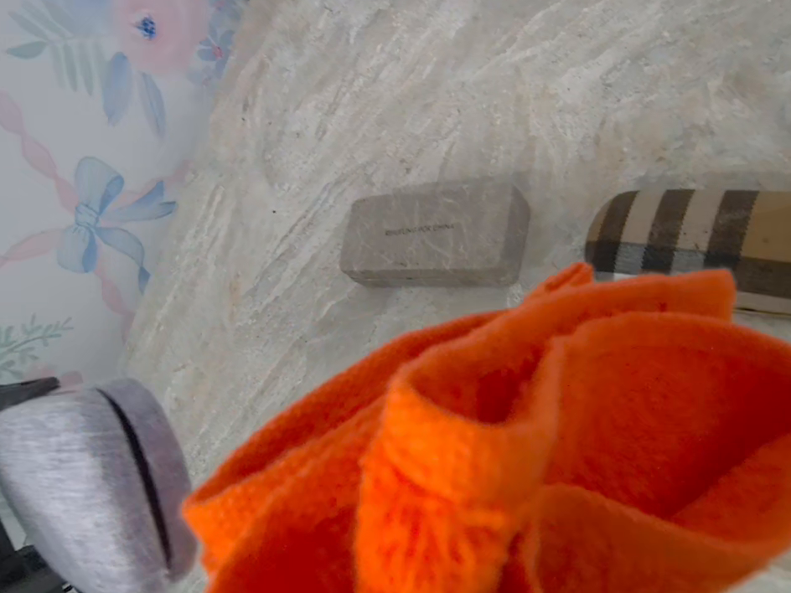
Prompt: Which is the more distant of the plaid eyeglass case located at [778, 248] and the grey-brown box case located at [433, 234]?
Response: grey-brown box case

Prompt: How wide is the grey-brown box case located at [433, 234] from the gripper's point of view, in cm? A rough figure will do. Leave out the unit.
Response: 8

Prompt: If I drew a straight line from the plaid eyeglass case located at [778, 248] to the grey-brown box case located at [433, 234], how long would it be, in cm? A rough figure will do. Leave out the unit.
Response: 23

